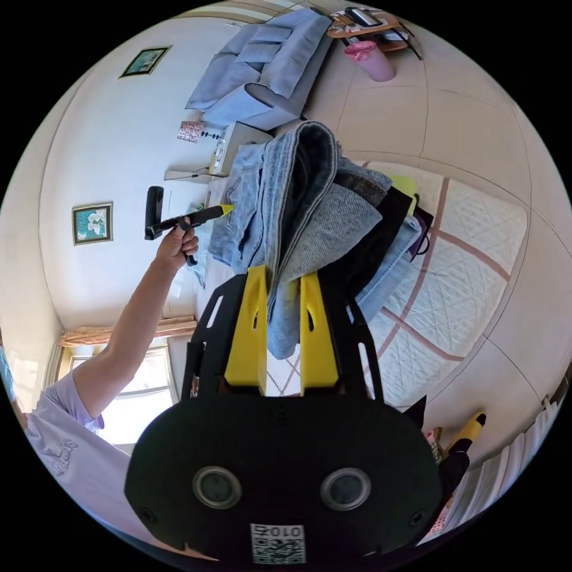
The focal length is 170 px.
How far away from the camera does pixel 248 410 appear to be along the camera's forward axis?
0.046 m

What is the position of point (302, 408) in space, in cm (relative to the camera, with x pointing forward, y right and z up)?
(4.7, 0.5, -3.8)

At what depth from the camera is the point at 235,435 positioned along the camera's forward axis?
1.57 inches

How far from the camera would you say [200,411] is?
4.4cm

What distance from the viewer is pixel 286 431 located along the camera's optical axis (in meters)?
0.041

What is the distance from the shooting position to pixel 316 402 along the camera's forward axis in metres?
0.048

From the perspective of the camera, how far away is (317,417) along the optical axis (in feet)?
0.146

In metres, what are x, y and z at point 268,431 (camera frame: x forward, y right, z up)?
(0.041, -0.005, -0.043)

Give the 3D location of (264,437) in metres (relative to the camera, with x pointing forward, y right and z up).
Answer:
(0.040, -0.007, -0.045)

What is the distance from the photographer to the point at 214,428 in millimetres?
41

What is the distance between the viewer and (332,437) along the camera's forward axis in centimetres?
4.0

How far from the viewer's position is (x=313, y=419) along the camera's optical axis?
0.145 feet
